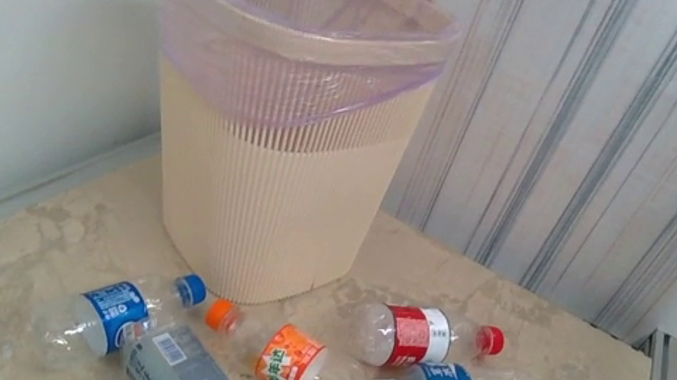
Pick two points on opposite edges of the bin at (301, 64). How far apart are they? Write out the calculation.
Physical span ~ 25.3 cm
Edge pixels: (161, 117), (419, 117)
Span in the image = 419 - 161 = 258 px
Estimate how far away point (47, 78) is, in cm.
67.3
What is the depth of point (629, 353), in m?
0.70
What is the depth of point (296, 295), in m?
0.62
